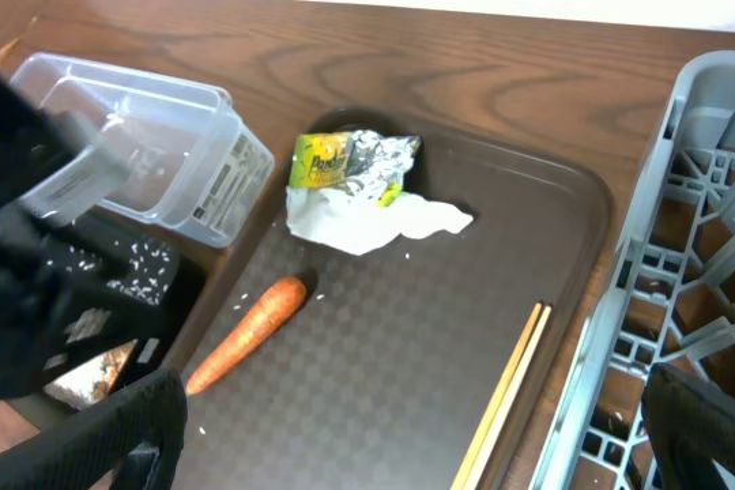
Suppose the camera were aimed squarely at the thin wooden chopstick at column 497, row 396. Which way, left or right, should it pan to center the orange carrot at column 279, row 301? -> left
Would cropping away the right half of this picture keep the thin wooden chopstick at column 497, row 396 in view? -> no
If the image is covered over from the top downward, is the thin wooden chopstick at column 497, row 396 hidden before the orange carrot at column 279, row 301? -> no
